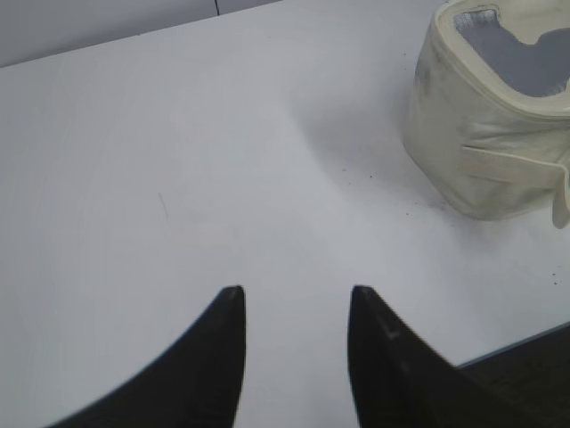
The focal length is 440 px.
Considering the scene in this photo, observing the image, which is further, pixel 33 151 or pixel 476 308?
pixel 33 151

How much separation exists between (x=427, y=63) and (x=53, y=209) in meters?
0.39

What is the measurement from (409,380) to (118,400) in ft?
0.15

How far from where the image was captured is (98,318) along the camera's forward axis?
37.9cm

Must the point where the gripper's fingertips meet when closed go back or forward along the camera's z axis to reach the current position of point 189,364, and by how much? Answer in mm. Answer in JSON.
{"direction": "back", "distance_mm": 41}

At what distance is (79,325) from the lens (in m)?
0.38

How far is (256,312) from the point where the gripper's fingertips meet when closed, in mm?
262

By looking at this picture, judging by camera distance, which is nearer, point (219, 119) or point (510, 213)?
point (510, 213)

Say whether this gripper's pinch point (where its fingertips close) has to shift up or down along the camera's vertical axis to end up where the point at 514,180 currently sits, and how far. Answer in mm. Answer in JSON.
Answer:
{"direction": "up", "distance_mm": 47}

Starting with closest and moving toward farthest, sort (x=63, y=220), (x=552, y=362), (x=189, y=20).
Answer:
(x=552, y=362), (x=63, y=220), (x=189, y=20)

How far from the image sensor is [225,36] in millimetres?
637

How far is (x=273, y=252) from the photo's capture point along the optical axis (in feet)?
1.34

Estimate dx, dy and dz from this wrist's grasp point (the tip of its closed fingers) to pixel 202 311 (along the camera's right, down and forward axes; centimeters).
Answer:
(-7.3, 6.4, 25.6)

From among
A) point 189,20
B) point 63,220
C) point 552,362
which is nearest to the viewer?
point 552,362

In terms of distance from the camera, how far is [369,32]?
2.039ft

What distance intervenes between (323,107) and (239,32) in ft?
0.68

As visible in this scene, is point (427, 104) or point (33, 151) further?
point (33, 151)

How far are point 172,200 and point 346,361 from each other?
0.23m

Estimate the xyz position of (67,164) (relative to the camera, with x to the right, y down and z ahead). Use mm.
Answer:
(-244, -39, 495)

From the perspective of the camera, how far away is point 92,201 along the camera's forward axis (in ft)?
1.51

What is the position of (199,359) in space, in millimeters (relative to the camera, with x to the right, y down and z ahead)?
(-16, 29, 81)

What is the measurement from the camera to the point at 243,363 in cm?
11.5

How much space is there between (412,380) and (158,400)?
41 mm

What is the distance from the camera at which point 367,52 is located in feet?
1.95

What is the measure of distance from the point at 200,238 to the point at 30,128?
0.925 feet

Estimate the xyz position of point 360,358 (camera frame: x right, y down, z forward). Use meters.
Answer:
(0.017, 0.037, 0.102)

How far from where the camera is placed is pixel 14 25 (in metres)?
0.58
